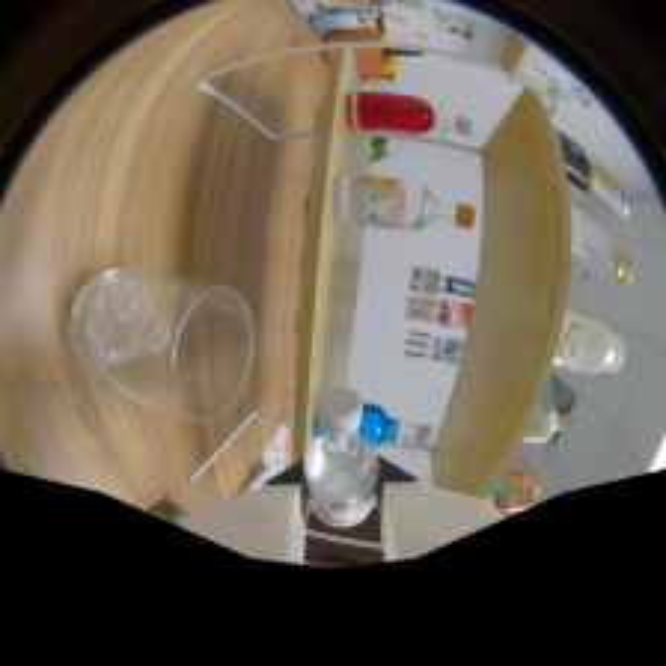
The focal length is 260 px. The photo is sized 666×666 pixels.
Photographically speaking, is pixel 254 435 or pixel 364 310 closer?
pixel 254 435

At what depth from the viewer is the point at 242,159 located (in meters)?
0.267

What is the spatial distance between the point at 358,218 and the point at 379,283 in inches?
71.84

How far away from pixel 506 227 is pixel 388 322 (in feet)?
5.914

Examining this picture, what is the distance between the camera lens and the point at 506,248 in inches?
8.19

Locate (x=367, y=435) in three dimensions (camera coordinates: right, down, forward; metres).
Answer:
(0.027, 0.079, 0.193)

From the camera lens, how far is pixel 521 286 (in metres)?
0.176

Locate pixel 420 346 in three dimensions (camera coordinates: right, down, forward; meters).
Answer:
(0.692, 0.091, 1.977)

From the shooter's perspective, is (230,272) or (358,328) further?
(358,328)

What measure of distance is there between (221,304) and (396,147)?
2.096 metres

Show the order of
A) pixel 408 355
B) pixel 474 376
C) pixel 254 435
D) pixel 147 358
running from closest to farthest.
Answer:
pixel 147 358 < pixel 474 376 < pixel 254 435 < pixel 408 355

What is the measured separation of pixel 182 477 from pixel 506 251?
450 millimetres

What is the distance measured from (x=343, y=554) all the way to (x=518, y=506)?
2.628m

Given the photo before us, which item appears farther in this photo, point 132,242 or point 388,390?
point 388,390

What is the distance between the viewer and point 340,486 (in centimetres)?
9.7

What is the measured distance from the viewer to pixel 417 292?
1.883 meters

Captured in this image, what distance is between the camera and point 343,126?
5.59 inches

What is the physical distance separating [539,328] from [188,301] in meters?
0.211

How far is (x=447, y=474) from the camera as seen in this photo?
0.890ft

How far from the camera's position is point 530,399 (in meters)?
0.140

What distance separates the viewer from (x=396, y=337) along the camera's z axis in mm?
2004

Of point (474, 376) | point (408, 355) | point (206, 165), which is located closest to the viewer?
point (206, 165)

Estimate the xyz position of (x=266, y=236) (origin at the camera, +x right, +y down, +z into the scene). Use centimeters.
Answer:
(-10.7, -15.7, 38.5)
